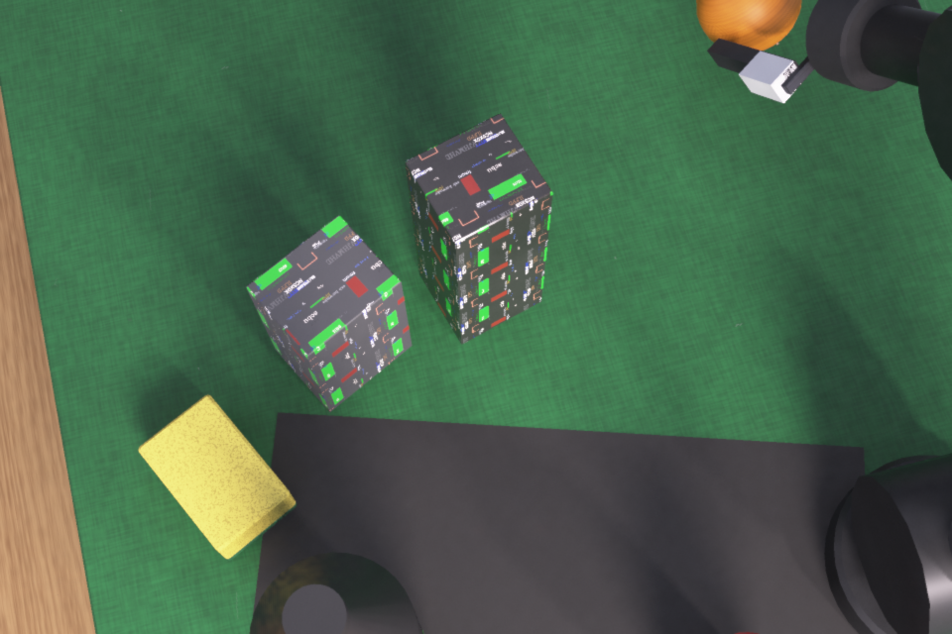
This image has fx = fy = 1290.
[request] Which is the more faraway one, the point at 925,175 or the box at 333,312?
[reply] the point at 925,175
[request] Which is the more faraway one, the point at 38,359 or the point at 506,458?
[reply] the point at 38,359
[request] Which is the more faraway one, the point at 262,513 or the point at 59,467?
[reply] the point at 59,467
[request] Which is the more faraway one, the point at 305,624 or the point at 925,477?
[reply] the point at 925,477
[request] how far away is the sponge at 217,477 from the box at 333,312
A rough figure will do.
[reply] 6 inches
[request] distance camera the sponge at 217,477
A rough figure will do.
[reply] 35 inches
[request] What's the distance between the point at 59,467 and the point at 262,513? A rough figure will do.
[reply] 35 inches
